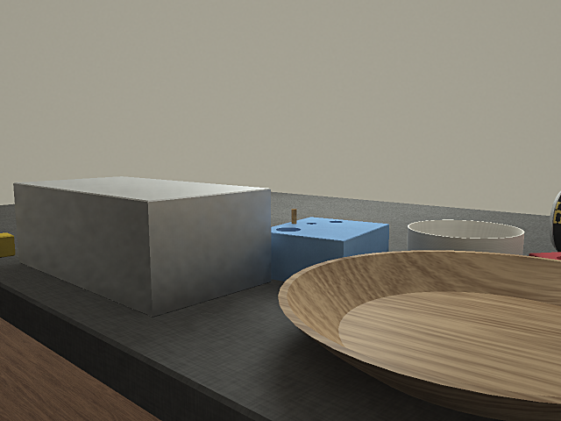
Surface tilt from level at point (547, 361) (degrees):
0°
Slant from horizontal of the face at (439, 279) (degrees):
36°
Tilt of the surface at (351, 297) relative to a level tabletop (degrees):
35°
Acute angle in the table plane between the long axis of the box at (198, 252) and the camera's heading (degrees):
47°
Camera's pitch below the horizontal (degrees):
8°
